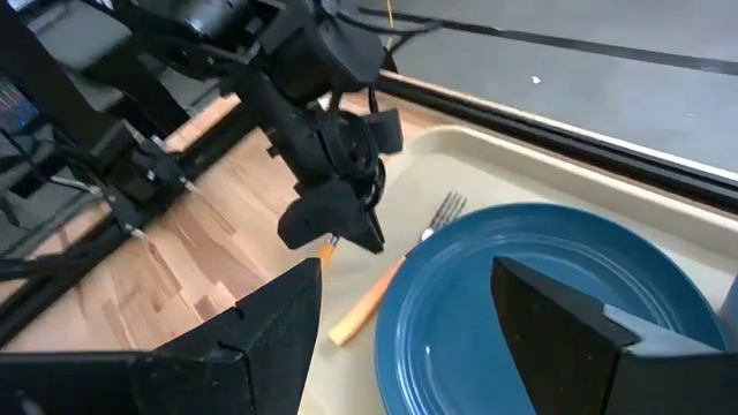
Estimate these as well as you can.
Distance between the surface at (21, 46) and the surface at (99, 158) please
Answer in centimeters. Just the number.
15.2

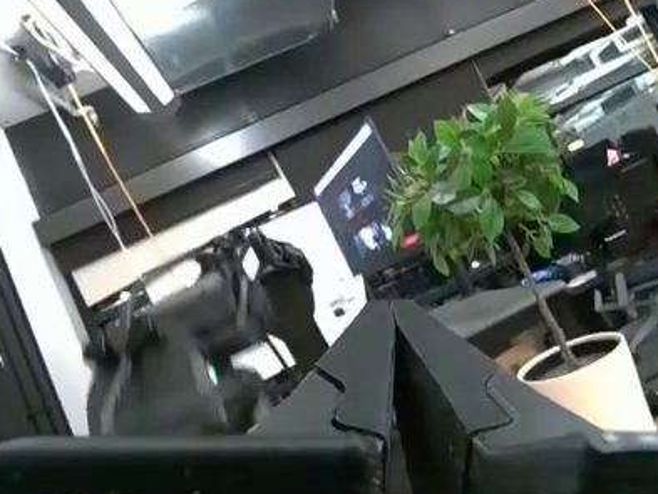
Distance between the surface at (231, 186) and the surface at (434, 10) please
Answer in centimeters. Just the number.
176.5

